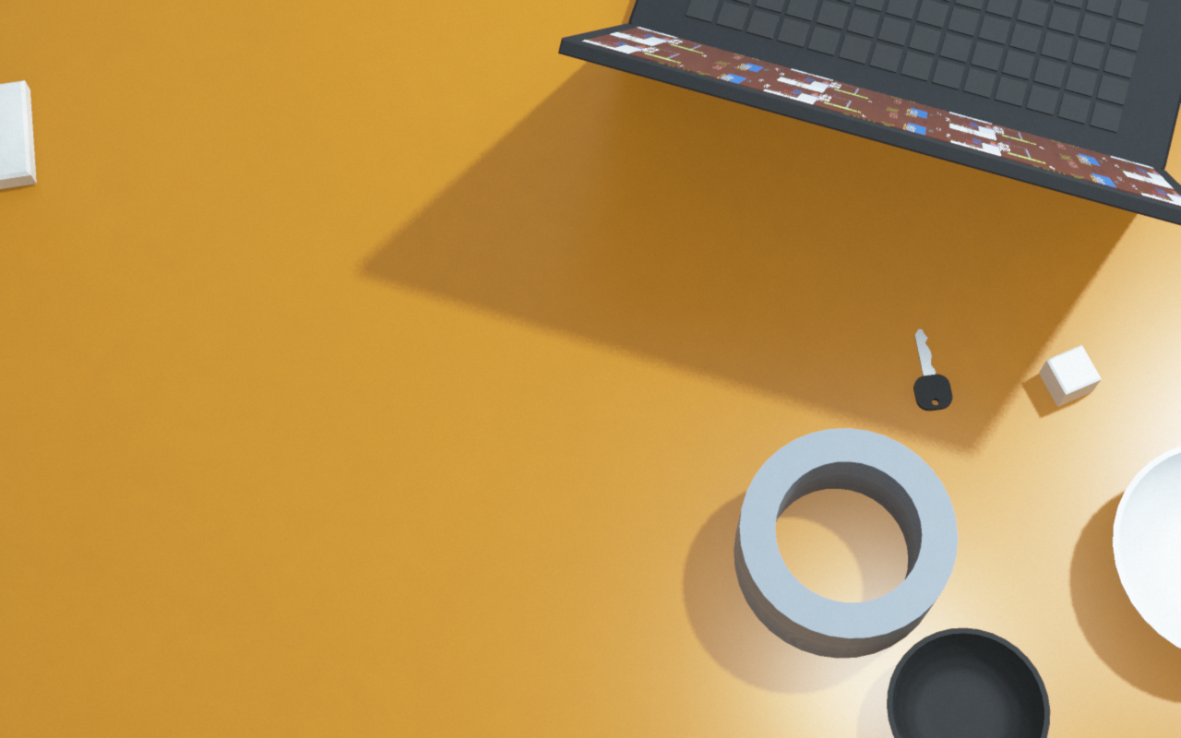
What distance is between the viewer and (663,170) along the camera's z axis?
1.092 m

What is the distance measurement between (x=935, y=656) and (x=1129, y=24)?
408 mm

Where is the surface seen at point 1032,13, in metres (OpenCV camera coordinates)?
(0.266, -0.213, 1.114)

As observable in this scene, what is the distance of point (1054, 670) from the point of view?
0.984m

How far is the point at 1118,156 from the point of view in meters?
1.080

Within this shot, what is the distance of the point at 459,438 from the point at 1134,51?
0.463 metres

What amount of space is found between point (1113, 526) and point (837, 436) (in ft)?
0.543

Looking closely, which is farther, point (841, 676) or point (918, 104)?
point (918, 104)

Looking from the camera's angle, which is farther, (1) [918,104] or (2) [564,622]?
(1) [918,104]

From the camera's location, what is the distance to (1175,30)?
3.641ft

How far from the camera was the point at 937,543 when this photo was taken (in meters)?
0.960

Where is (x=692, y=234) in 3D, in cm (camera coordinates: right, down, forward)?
(5.9, -7.8, 107.7)

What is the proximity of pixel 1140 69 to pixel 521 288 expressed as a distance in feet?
1.280

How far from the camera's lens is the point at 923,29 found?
1110mm

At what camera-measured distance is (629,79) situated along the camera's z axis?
3.656 feet

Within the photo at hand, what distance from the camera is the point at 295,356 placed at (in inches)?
41.42

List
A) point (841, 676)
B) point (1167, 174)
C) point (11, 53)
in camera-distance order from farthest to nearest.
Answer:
point (11, 53)
point (1167, 174)
point (841, 676)
